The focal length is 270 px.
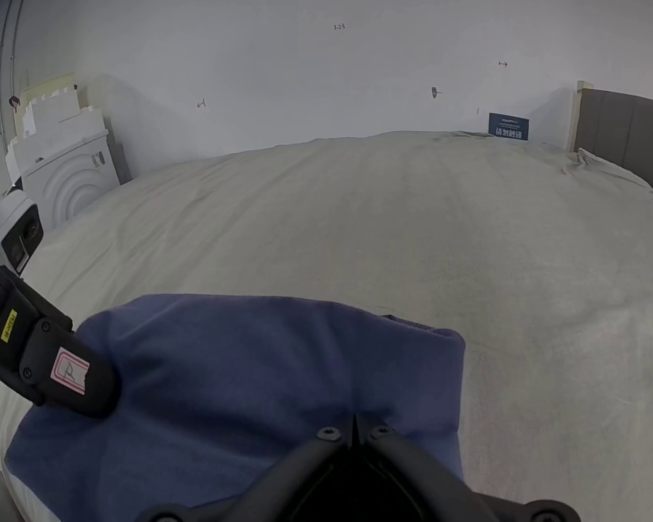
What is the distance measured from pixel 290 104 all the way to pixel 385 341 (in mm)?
1116

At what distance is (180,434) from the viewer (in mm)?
108

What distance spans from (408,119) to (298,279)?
96.4 cm

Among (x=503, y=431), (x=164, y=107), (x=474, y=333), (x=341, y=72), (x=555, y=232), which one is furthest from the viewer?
(x=164, y=107)

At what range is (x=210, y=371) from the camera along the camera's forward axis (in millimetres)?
122

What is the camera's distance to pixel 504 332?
14.7 cm

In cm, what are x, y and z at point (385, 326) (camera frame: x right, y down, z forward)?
(2.8, 3.1, 12.3)

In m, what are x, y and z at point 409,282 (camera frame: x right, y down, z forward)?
(0.065, 0.016, 0.202)

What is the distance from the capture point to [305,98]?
37.93 inches

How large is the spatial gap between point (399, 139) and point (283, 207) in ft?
1.854

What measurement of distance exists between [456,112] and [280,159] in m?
0.712

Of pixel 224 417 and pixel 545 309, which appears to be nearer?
pixel 224 417

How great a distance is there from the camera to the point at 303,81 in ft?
3.041

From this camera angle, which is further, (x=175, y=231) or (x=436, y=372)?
(x=175, y=231)

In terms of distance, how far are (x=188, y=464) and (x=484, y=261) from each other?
0.262 m

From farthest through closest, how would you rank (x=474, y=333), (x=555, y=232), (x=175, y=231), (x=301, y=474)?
(x=175, y=231)
(x=555, y=232)
(x=474, y=333)
(x=301, y=474)

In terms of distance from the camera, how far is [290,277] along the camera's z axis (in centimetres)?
22.7

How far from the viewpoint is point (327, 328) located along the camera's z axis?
0.127 m

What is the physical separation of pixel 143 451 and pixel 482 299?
0.795 ft

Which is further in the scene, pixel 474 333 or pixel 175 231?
pixel 175 231

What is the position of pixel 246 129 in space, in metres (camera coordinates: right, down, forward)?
(-0.358, -0.579, 1.077)

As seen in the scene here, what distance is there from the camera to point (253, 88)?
97.2 cm

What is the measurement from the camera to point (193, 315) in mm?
142
